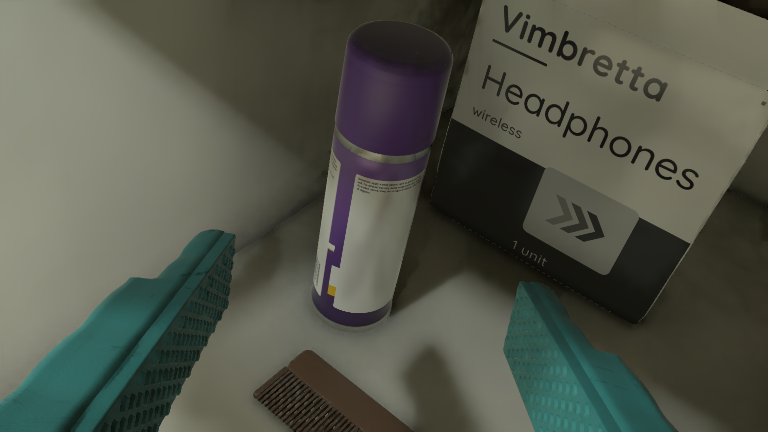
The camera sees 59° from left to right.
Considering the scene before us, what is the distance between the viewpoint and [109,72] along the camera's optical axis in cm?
26.2

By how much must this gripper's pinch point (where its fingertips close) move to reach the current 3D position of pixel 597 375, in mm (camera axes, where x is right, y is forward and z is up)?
(50, -59, -11)

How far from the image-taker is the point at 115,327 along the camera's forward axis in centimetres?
13.2

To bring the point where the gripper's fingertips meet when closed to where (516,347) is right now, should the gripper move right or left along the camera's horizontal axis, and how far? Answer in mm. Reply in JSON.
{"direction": "right", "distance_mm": 42}

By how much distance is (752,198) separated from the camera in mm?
543

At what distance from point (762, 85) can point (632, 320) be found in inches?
6.41

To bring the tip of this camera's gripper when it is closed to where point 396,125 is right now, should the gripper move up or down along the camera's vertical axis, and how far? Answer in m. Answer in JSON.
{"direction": "up", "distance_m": 0.062}

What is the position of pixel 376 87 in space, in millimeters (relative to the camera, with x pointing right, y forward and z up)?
(-3, 275, 52)

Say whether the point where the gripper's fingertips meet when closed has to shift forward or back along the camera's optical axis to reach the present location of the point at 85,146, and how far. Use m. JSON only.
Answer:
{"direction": "forward", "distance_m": 0.064}

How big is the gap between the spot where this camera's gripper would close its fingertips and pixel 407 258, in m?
0.220

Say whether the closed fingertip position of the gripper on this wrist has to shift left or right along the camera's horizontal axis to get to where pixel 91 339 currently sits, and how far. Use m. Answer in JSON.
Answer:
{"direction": "left", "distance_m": 0.051}

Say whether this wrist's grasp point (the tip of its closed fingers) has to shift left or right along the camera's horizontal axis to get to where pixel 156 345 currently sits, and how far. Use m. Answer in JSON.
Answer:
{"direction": "left", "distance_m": 0.040}

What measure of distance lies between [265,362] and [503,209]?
178mm

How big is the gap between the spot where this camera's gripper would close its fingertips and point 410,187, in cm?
11.5

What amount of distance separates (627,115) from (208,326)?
0.260m

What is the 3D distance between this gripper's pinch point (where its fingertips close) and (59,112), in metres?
0.141

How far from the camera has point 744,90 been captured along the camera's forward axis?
1.032ft

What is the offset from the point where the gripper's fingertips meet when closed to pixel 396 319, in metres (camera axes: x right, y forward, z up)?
(0.011, 0.181, -0.036)

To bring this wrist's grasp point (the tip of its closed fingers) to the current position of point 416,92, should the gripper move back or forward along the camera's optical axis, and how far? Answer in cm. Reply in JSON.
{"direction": "forward", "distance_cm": 6.9}

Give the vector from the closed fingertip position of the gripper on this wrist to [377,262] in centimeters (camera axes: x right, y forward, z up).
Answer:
(0.0, 13.4, 0.0)
